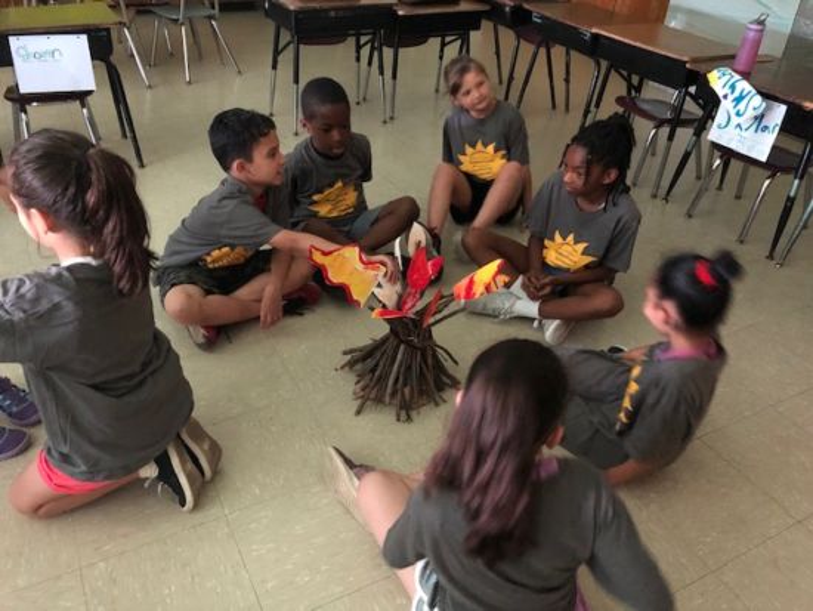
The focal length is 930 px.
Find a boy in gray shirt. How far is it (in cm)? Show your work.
Position in the image: (238, 238)
Endpoints: (209, 345), (262, 114)
Apparent size = sqrt((262 - 209)**2 + (345 - 114)**2) = 237 px
Actual size ~ 75.9 cm
Distance = focal length * actual size / apparent size = 930 * 75.9 / 237 = 297.8 cm
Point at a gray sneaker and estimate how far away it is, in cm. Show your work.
Position in the image: (494, 305)
Endpoints: (466, 306), (518, 299)
Apparent size = sqrt((518 - 466)**2 + (306 - 299)**2) = 52 px
Actual size ~ 18.4 cm
Distance = focal length * actual size / apparent size = 930 * 18.4 / 52 = 329.1 cm
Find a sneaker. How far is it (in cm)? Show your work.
Position in the image: (346, 480)
Endpoints: (336, 447), (361, 524)
Apparent size = sqrt((361 - 336)**2 + (524 - 447)**2) = 81 px
Actual size ~ 21.9 cm
Distance = focal length * actual size / apparent size = 930 * 21.9 / 81 = 251.4 cm
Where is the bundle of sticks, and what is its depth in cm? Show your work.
Position in the image: (404, 363)
Endpoints: (356, 414), (457, 308)
Apparent size = sqrt((457 - 356)**2 + (414 - 308)**2) = 146 px
Actual size ~ 44.8 cm
Distance = focal length * actual size / apparent size = 930 * 44.8 / 146 = 285.4 cm
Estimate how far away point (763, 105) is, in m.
3.597
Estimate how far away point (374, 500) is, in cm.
237.4
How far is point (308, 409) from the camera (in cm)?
286.0
